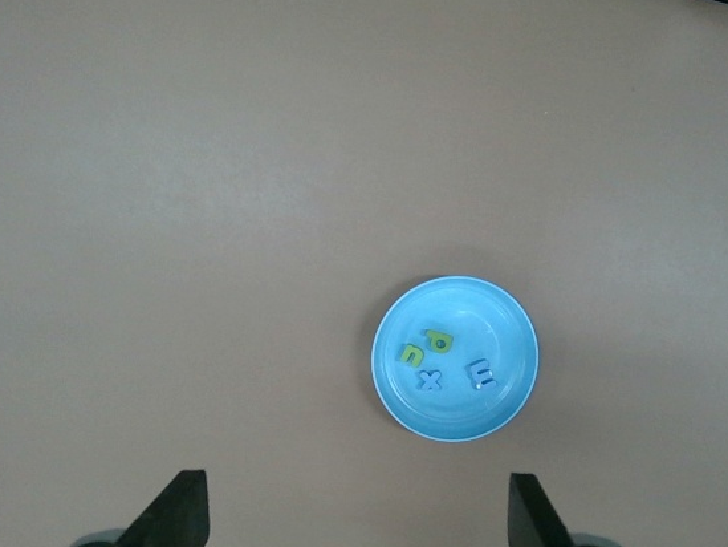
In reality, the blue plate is 198 mm wide.
